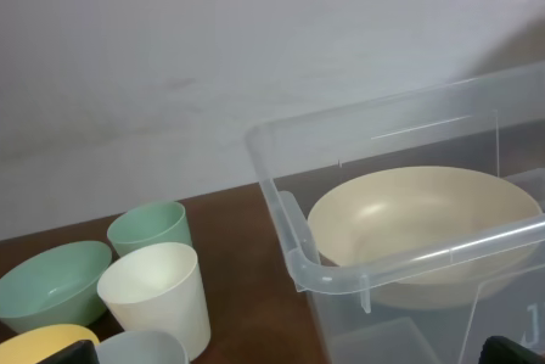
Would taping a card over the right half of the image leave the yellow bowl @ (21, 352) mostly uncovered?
yes
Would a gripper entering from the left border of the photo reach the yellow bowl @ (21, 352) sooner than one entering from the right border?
yes
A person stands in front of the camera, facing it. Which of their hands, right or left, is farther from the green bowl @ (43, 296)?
left
